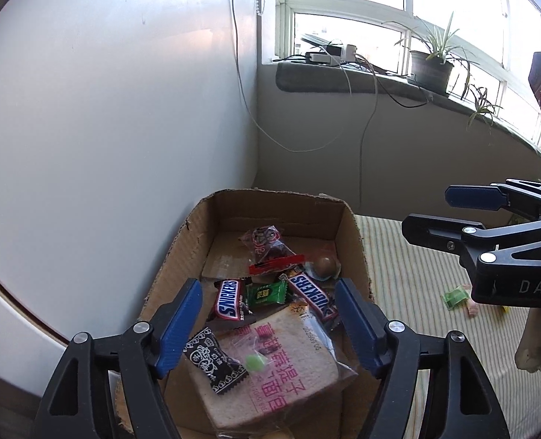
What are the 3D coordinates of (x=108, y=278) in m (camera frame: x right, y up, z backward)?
(-0.112, -0.041, -0.125)

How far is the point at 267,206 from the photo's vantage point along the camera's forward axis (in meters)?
0.270

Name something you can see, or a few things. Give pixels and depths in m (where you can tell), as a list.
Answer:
- cardboard box (184, 242): 0.215 m
- pink candy (471, 311)
- black patterned candy (214, 361): 0.132 m
- brown egg-like snack (325, 263): 0.235 m
- green candy (267, 293): 0.207 m
- red-edged packet (270, 250): 0.221 m

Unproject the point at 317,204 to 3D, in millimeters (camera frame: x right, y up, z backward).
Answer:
(54, 17, -256)

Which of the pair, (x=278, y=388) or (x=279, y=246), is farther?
(x=279, y=246)

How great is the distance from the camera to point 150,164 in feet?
0.551

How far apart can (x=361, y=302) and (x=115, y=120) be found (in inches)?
7.01

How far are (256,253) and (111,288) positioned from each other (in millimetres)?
142

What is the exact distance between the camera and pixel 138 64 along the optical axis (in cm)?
11.9

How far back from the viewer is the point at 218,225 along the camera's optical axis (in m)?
0.286

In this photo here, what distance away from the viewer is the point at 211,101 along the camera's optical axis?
0.887 feet

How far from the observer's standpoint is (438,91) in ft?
1.435

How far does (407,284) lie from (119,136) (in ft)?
1.049

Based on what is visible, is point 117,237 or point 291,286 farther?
point 291,286

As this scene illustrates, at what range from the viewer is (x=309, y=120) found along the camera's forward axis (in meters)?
0.557

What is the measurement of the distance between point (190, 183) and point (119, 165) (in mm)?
120

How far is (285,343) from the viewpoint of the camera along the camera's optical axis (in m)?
0.152

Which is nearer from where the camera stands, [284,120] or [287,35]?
[284,120]
